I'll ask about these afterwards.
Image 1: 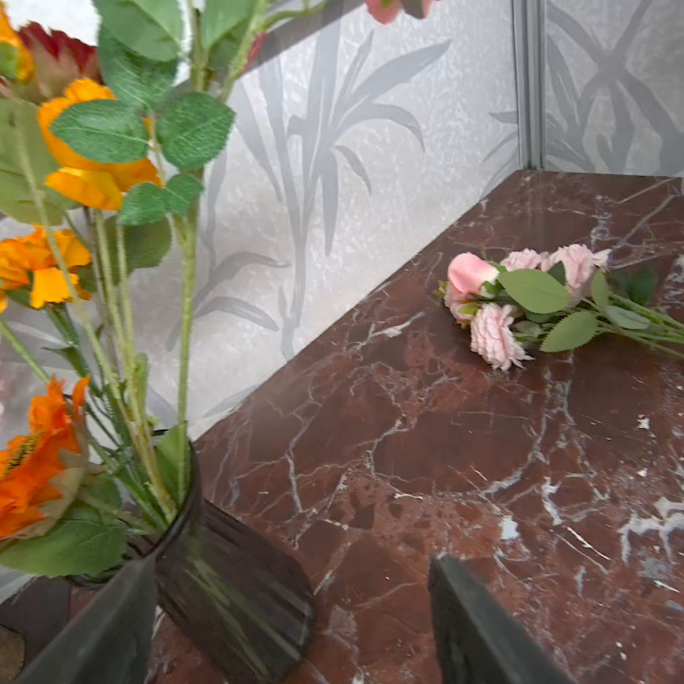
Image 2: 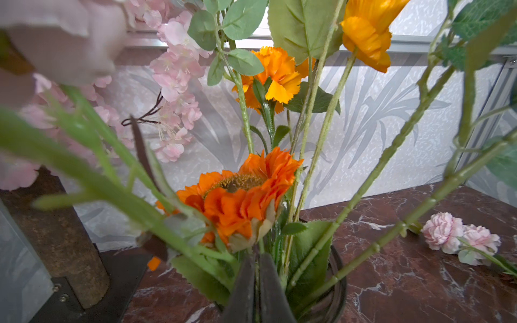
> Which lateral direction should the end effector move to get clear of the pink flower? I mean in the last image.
left
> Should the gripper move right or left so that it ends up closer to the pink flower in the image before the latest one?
right
